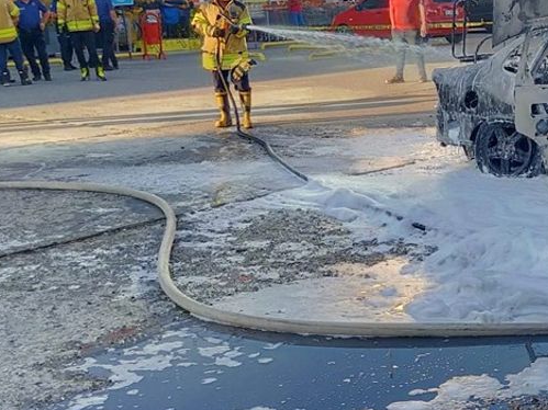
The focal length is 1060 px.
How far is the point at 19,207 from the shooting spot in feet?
31.7

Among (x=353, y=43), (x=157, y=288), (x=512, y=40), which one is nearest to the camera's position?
(x=157, y=288)

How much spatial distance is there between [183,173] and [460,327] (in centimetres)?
550

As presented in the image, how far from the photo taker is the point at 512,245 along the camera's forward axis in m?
6.70

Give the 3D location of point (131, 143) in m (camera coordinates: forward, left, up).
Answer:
(12.93, 1.67, 0.73)

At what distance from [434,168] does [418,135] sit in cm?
219

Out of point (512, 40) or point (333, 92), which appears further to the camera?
point (333, 92)

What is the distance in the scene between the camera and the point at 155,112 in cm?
1580

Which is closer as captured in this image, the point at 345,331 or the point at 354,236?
the point at 345,331

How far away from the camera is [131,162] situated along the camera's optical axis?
11.5 meters

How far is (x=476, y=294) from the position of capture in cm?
603

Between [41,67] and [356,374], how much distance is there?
18.1m

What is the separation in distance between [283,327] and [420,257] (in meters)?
1.52

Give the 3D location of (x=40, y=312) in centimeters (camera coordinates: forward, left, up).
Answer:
(663, 140, -66)

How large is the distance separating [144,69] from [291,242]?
53.7 feet

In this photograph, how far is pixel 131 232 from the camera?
840 centimetres

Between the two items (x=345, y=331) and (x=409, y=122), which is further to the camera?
(x=409, y=122)

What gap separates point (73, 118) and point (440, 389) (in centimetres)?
1141

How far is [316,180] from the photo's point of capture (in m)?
9.59

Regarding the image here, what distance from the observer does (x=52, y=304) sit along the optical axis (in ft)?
22.2

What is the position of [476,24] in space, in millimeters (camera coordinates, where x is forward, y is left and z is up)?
(25126, -4843, 4341)

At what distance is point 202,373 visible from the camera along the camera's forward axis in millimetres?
5445

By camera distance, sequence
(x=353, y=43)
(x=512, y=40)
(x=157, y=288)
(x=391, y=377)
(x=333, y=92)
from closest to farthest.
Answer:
(x=391, y=377) → (x=157, y=288) → (x=512, y=40) → (x=333, y=92) → (x=353, y=43)
